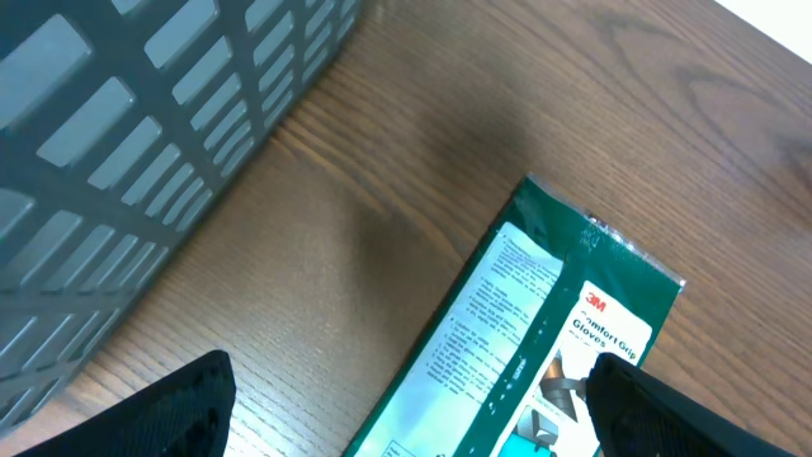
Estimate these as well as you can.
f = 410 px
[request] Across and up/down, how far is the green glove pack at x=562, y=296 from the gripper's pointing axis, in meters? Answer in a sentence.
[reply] Move the gripper 0.105 m to the right and 0.092 m down.
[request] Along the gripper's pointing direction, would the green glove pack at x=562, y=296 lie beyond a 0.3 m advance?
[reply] No.
